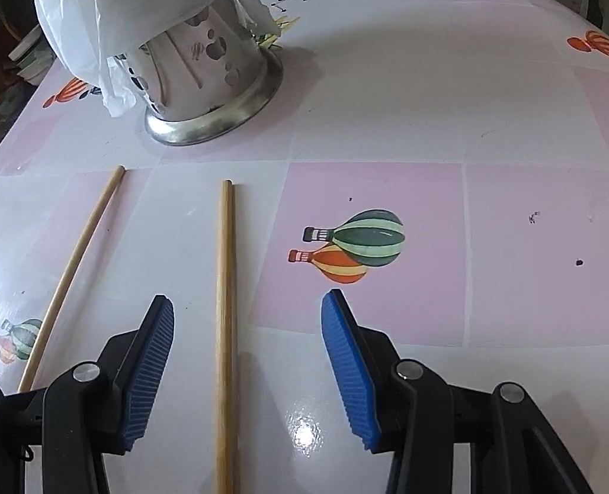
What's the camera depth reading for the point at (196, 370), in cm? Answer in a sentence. From where the picture was taken, the point at (196, 370) is about 16.0 cm away.
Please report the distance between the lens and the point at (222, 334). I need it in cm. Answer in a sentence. Seen from the camera, the point at (222, 334) lies at a depth of 16.3 cm.
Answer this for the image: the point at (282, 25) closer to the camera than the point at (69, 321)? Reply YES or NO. NO.
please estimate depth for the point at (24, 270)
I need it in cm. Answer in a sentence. In this image, the depth of the point at (24, 270) is roughly 22.0 cm.
